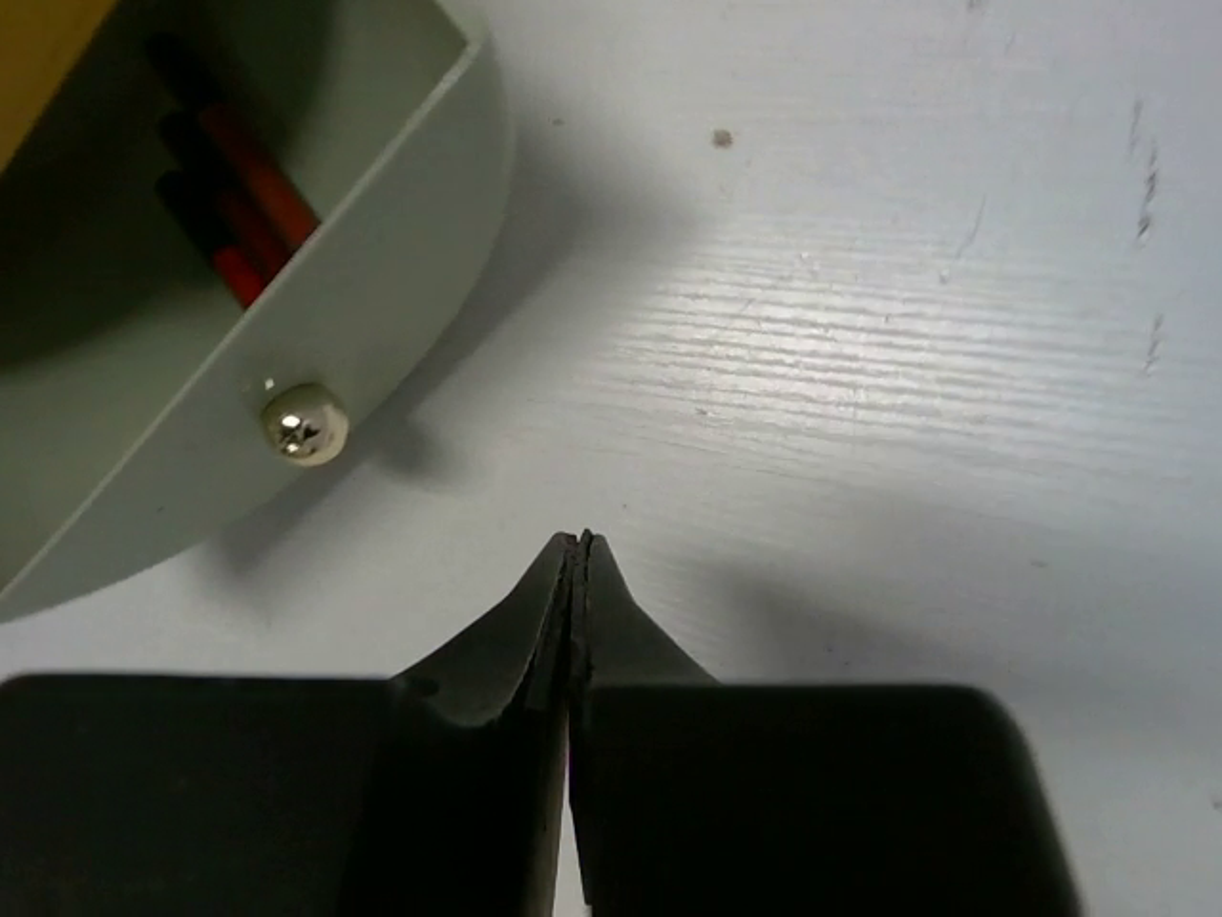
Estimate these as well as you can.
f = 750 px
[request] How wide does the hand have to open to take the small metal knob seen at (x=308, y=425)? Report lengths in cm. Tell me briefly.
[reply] I'd estimate 2.1 cm.
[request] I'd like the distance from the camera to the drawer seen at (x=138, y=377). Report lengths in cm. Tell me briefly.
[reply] Around 26.5 cm.
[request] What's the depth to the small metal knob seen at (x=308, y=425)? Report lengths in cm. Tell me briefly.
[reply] Depth: 20.2 cm.
